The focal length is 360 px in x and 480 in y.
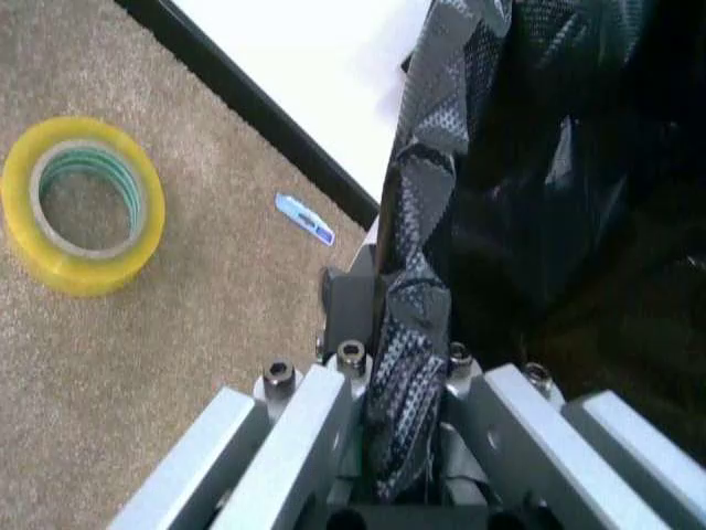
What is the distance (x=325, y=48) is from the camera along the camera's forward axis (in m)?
0.411

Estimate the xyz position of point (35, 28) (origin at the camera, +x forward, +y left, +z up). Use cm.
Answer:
(35.0, 31.0, 17.7)

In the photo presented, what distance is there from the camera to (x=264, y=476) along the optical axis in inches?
2.42

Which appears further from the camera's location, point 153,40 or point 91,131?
point 153,40

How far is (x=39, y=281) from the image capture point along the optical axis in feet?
1.035

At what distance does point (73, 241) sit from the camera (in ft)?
1.110

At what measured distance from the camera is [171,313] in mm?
386

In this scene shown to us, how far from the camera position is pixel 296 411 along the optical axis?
0.244ft

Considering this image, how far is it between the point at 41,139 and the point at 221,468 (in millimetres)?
355

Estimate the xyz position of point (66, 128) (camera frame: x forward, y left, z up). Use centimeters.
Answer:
(31.9, 25.6, 9.3)

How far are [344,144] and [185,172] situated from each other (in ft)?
0.696

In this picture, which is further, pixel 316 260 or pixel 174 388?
pixel 316 260

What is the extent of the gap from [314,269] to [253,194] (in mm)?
120

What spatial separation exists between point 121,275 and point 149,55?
216 mm

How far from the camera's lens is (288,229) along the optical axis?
51.2 cm

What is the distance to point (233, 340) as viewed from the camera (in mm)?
427

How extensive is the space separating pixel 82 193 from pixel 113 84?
103 mm

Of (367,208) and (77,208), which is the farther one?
(367,208)

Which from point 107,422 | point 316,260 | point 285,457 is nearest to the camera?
point 285,457

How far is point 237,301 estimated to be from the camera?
0.439m

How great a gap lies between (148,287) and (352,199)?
0.311 meters

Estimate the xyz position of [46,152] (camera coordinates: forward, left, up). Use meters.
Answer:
(0.306, 0.263, 0.074)

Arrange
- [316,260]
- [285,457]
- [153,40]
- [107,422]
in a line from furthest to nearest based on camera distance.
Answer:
[316,260], [153,40], [107,422], [285,457]
